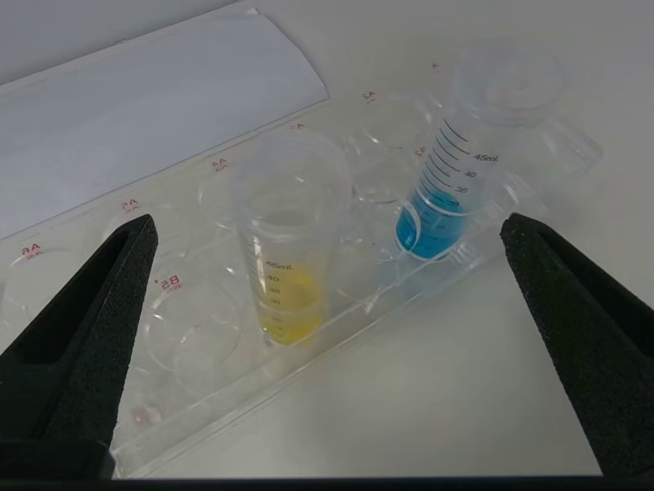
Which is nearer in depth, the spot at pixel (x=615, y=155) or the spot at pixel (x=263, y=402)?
The spot at pixel (x=263, y=402).
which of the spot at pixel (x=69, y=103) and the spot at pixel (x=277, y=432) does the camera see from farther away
The spot at pixel (x=69, y=103).
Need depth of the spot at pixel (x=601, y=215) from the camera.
266 millimeters.
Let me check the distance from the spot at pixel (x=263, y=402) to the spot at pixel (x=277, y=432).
14 millimeters.
